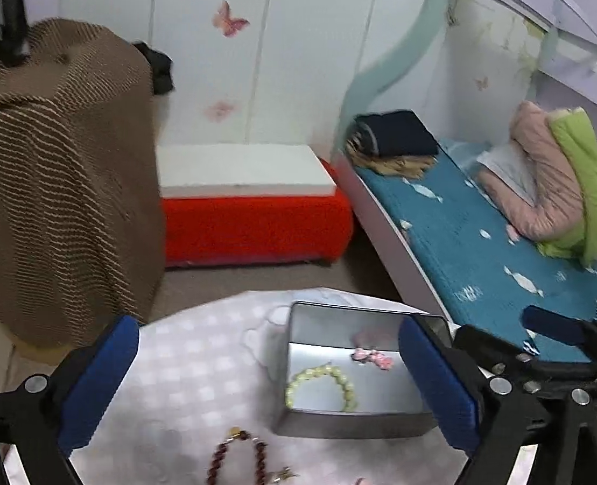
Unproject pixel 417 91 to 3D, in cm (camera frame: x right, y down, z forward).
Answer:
(53.9, -65.4, 128.5)

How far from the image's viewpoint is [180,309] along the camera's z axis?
3.588ft

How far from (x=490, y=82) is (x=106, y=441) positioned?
1857mm

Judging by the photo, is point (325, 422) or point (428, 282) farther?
point (428, 282)

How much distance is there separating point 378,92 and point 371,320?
3.951ft

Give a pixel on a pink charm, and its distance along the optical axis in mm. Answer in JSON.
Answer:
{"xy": [373, 357], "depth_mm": 304}

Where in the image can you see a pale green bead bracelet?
(321,386)

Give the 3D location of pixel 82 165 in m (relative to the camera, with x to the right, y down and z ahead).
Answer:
(-0.334, -0.117, 0.424)

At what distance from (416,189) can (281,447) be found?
1.08 metres

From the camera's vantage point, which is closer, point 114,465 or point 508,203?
point 114,465

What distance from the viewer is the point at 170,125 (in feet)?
3.72

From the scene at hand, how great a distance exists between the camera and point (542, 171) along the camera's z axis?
3.257 ft

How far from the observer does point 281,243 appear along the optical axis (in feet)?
3.96

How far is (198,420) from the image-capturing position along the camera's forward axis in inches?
9.20

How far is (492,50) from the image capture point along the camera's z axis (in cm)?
120.0

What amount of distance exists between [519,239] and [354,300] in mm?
1059

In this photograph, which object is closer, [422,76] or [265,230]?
[265,230]

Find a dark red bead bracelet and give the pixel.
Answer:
[236, 479]

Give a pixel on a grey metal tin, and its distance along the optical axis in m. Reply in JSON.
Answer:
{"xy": [344, 426], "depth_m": 0.214}

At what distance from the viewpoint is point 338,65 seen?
114.5 centimetres

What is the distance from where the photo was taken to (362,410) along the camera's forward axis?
263 millimetres
